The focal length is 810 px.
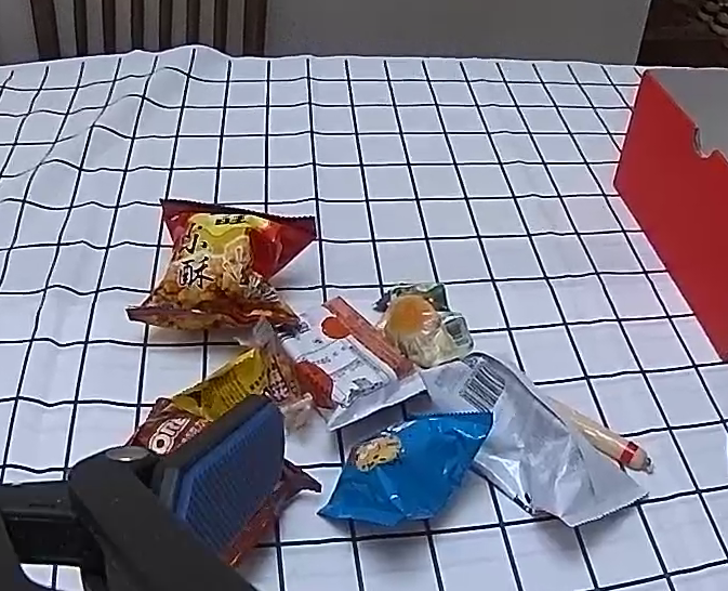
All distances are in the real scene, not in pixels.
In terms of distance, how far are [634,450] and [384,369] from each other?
0.483ft

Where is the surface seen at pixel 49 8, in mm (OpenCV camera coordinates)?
(-570, -480, 1284)

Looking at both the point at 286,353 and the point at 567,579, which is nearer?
the point at 567,579

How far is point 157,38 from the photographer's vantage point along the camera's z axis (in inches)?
53.26

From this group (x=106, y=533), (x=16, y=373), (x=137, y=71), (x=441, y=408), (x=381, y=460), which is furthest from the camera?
(x=137, y=71)

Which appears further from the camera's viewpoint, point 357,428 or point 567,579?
point 357,428

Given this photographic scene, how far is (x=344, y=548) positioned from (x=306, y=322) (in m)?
0.136

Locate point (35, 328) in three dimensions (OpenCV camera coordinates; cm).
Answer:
(-21.3, 2.5, 49.2)

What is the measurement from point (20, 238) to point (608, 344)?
0.418m

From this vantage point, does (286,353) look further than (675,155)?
No

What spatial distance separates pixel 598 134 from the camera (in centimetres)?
69.8

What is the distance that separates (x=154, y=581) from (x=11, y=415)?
1.356 ft

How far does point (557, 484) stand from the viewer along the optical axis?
0.388 meters

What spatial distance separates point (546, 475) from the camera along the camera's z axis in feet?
1.312

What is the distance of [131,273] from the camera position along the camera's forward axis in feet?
1.766

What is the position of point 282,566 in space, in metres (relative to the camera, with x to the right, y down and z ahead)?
(-0.043, 0.134, 0.387)

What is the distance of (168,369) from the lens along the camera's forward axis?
18.86 inches

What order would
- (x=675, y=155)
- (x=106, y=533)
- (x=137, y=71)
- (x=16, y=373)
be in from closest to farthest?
(x=106, y=533) → (x=16, y=373) → (x=675, y=155) → (x=137, y=71)

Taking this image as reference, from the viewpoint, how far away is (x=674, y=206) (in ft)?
1.786

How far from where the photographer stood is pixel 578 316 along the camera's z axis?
1.719 ft

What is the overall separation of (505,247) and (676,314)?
0.132m

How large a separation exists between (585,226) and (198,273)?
30.0cm

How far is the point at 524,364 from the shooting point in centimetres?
49.2
